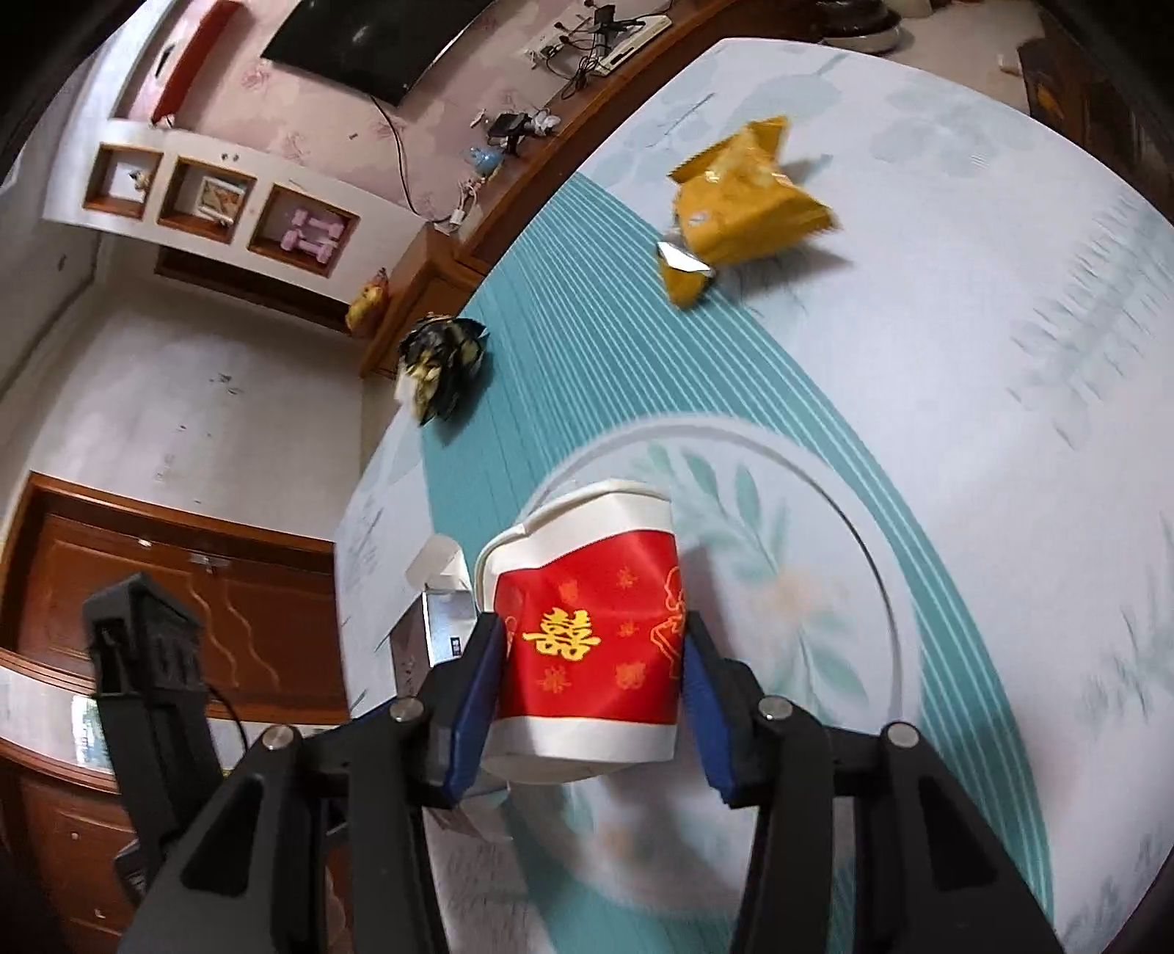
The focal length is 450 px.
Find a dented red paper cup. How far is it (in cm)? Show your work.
Pixel: (585, 581)
Edge pixels: (507, 635), (683, 626)
Apparent size = √((683 − 507)² + (635 − 626)²) = 176 px
True size ≈ 4.5 cm
Depth = focal length × true size / apparent size = 450 × 4.5 / 176 = 11.5 cm
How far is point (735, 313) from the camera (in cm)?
15.7
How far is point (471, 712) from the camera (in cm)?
8.1
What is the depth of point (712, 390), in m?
0.159
